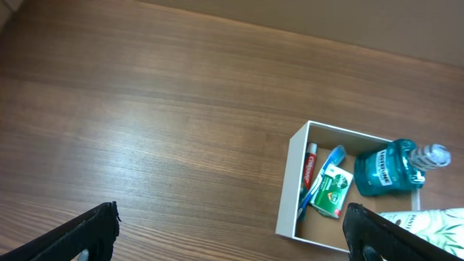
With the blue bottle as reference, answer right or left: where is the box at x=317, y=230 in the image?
Left
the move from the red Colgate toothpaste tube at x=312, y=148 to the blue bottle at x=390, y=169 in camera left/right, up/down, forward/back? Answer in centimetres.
9.3 centimetres right, then 2.5 centimetres down, then 9.4 centimetres back
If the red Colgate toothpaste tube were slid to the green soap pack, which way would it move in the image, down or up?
Down
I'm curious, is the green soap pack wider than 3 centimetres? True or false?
True
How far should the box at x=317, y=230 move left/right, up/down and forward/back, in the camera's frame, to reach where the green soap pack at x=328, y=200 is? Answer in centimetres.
1.5 centimetres right, then 5.9 centimetres up, then 0.9 centimetres back
